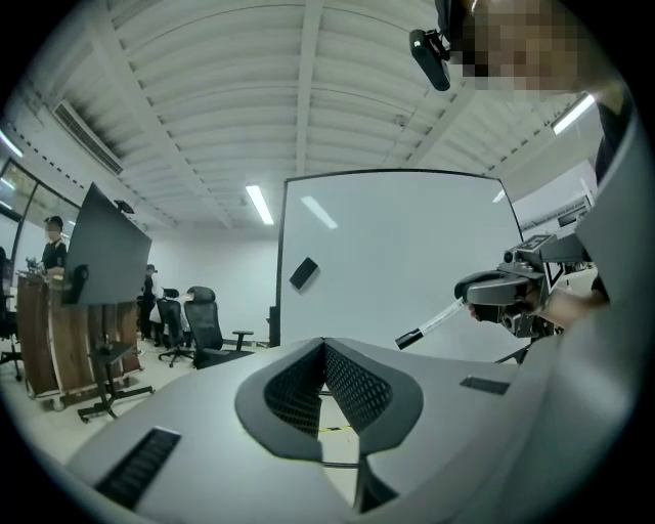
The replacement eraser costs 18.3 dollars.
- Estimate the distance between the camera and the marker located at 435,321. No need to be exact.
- 7 inches, roughly.
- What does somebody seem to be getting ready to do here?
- Write on or wipe the whiteboard, it seems.
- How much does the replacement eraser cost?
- 18.3 dollars
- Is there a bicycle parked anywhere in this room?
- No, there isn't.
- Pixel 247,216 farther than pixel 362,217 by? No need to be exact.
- Roughly 113 inches farther from the camera.
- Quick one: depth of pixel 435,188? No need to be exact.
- Close to 23 inches.
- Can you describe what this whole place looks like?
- It's a bright indoor workspace with a white ribbed ceiling and strip lights, seen through a fisheye lens. A large whiteboard stands in the middle, with a big screen on a stand, office chairs and a few people around the room. Pale curved surfaces of the robot or gripper fill the foreground.
